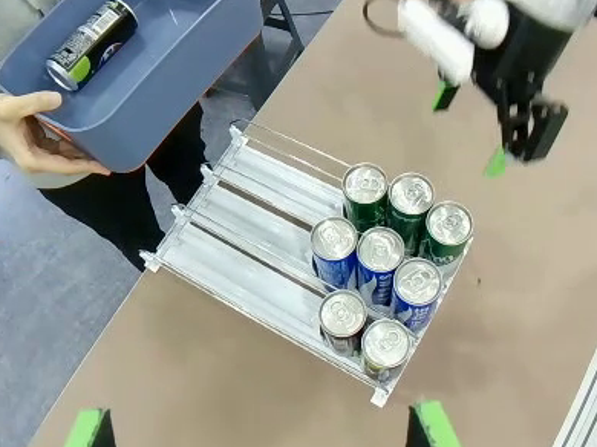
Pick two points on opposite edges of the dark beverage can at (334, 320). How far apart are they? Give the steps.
Real size ≈ 4.9 cm
Edge pixels: (318, 316), (363, 327)
Size in the image = √((363 − 318)² + (327 − 316)²) = 46 px
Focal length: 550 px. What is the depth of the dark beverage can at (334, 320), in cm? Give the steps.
Distance from the camera = focal length × real size ÷ size in the image = 550 × 4.9 ÷ 46 = 58.6 cm
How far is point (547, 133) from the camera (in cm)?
41.0
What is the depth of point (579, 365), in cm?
61.6
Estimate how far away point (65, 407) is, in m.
0.718
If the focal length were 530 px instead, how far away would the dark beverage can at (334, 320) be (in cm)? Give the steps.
Distance from the camera = focal length × real size ÷ size in the image = 530 × 4.9 ÷ 46 = 56.5 cm
